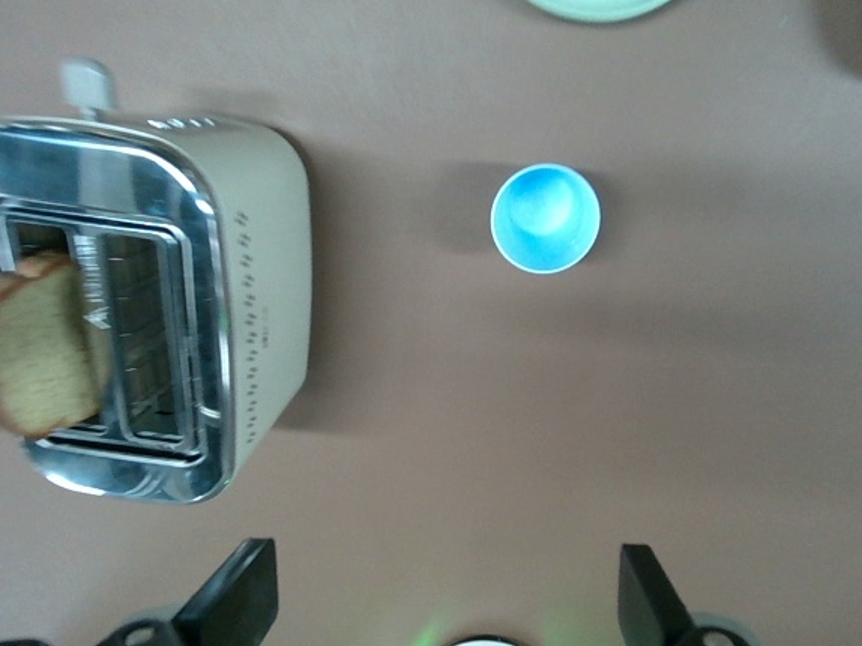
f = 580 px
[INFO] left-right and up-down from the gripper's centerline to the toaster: 6 in to the left and 5 in up
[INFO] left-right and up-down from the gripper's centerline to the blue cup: 2 in to the right and 6 in up
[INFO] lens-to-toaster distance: 13 in
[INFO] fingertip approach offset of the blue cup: 13 in
